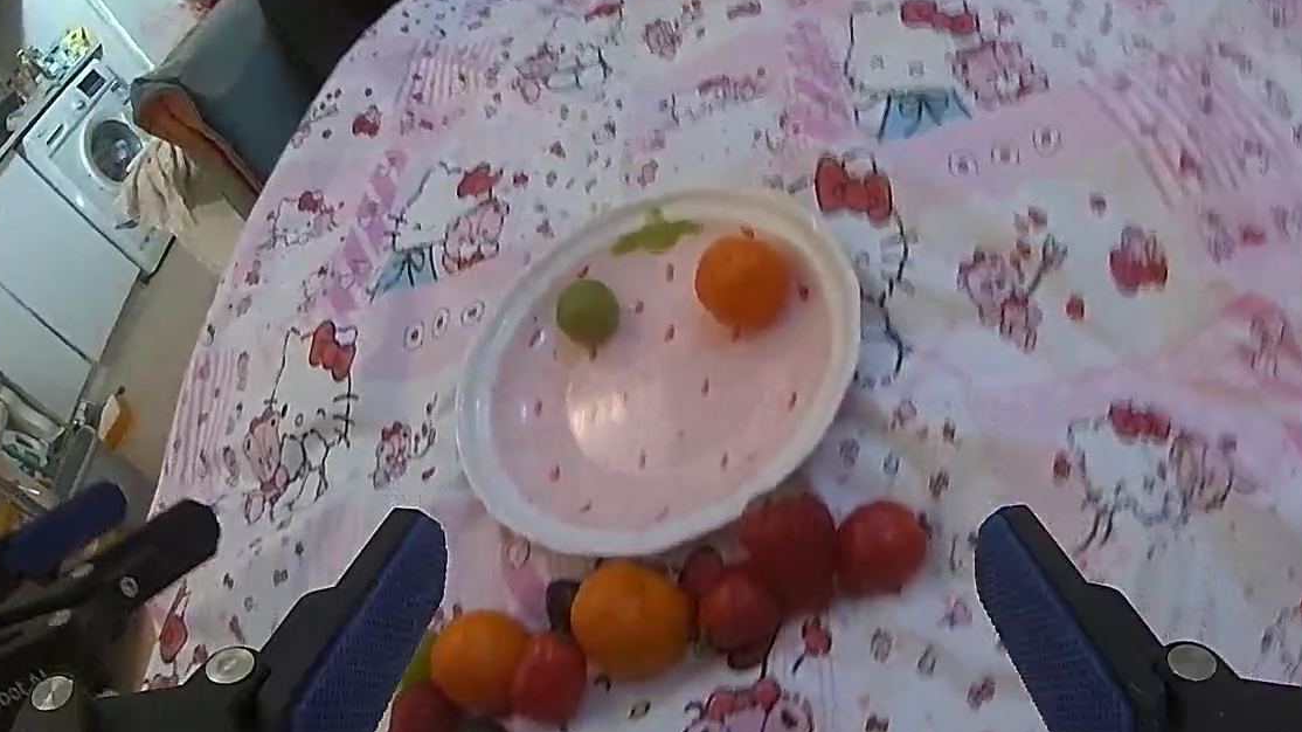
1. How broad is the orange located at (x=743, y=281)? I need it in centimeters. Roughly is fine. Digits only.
5
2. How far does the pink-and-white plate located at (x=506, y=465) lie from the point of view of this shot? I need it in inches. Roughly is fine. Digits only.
13
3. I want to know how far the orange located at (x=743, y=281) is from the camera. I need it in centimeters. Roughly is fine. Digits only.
32
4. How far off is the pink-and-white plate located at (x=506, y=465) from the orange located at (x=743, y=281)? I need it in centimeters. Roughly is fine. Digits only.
14
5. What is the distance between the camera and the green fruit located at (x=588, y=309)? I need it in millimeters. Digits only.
356
